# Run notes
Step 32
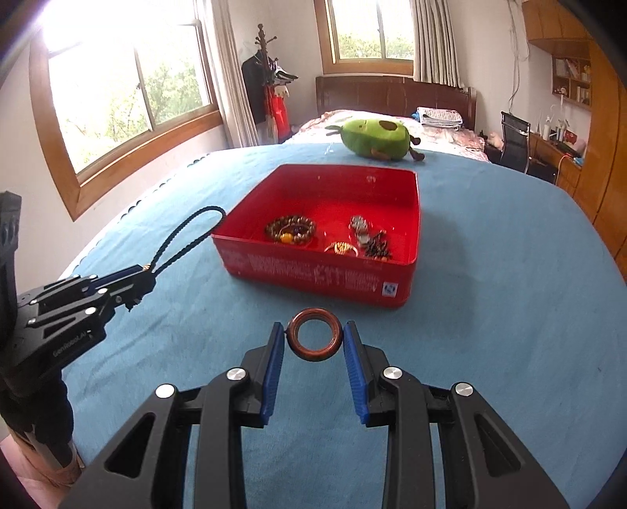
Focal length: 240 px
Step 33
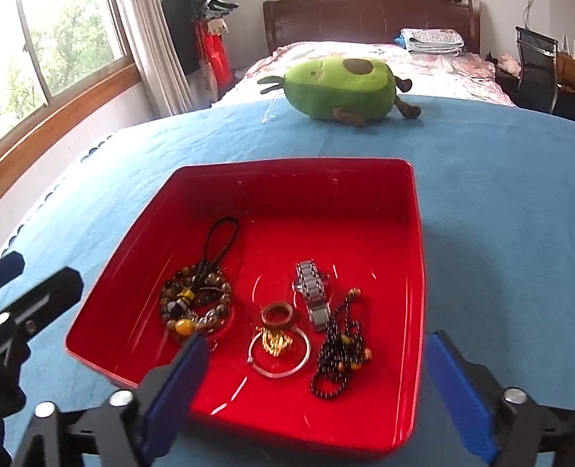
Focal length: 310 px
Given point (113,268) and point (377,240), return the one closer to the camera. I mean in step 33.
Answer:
point (113,268)
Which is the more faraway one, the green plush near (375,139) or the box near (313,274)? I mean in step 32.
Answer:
the green plush
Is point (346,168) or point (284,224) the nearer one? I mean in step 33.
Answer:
point (346,168)
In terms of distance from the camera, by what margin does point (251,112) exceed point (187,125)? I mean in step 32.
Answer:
48.7 cm
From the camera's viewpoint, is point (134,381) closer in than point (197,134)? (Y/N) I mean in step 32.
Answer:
Y
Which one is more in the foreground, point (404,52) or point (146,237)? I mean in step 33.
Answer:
point (146,237)
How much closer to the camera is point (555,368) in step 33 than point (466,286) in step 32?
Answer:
11.5 cm
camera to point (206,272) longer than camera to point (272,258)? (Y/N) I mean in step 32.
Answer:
Y
